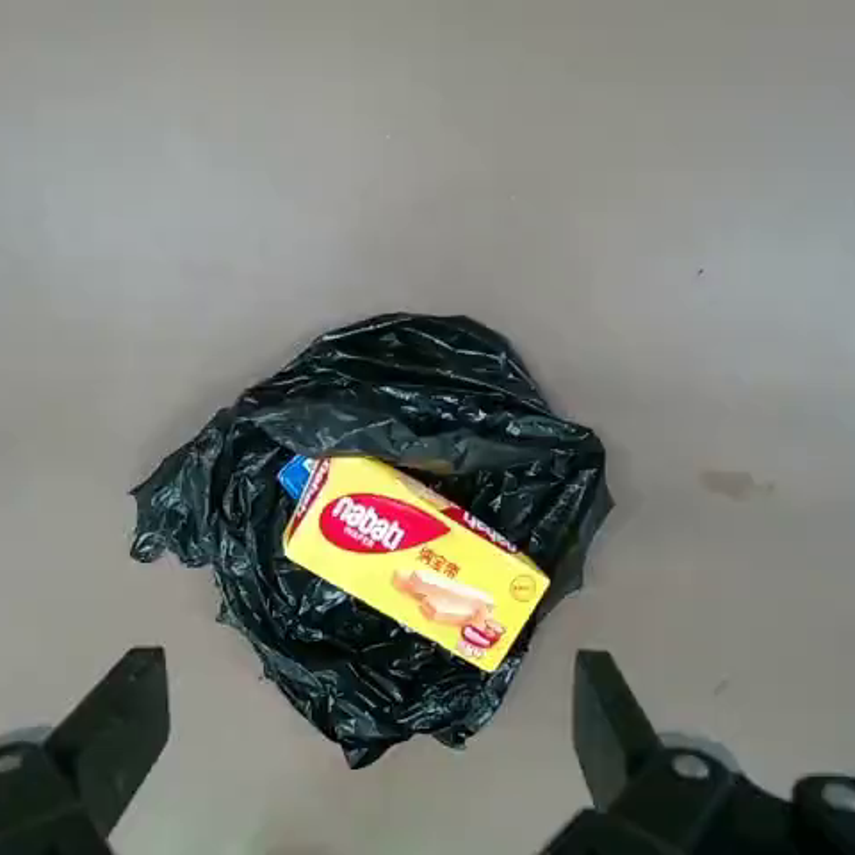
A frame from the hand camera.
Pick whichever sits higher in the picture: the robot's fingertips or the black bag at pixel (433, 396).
The black bag at pixel (433, 396)
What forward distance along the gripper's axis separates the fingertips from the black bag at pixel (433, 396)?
Roughly 17 inches
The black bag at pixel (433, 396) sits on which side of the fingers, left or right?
Right
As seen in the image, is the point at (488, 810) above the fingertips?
No
